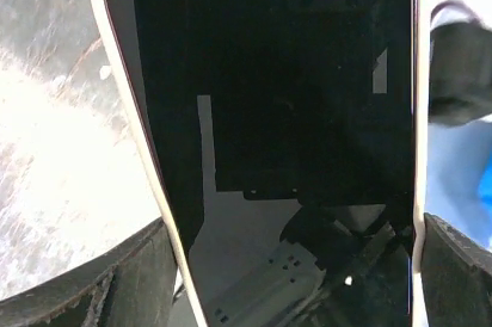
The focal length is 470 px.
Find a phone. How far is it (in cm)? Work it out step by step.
Position in the image: (276, 138)
Opposite edges: (140, 149), (426, 136)
Apparent size = sqrt((426 - 140)^2 + (149 - 136)^2) = 286 px
True size ≈ 7.3 cm
Depth = focal length * true size / apparent size = 470 * 7.3 / 286 = 12.0 cm
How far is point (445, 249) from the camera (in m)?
0.113
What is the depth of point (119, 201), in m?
0.314
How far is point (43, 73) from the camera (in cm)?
27.1
